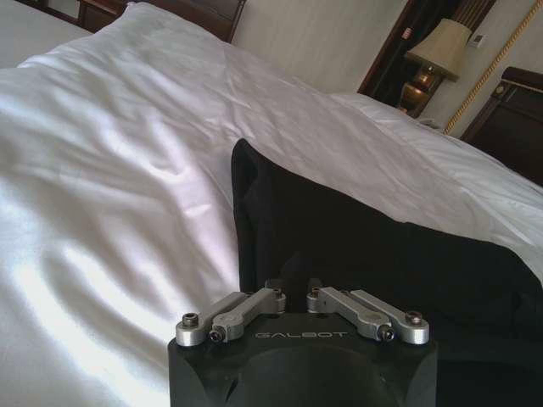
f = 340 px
Is pixel [45, 373] in excess of 8 cm from the lens? Answer yes or no. Answer: yes
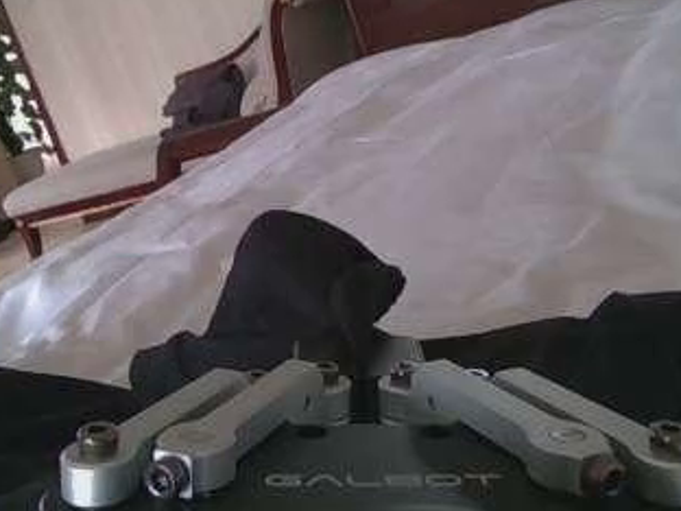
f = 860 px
Is pixel [190, 73] in excess of 500 cm from the lens? Answer yes or no. Answer: no
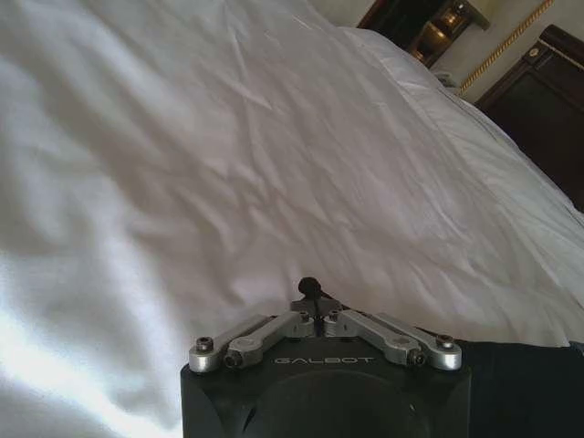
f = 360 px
Is pixel [434, 118] in excess of 300 cm from the lens? Answer yes or no. Answer: no
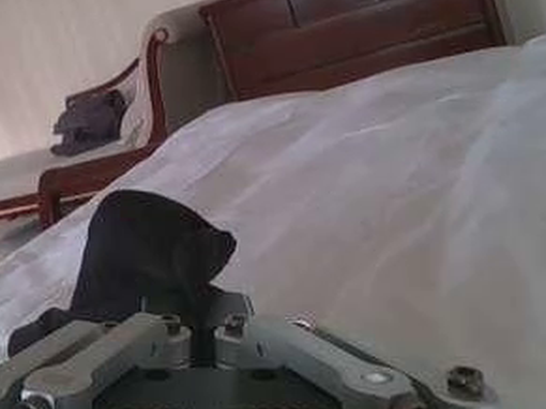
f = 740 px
Is pixel [6, 49] in excess of 200 cm from the lens? Answer yes or no. Answer: yes
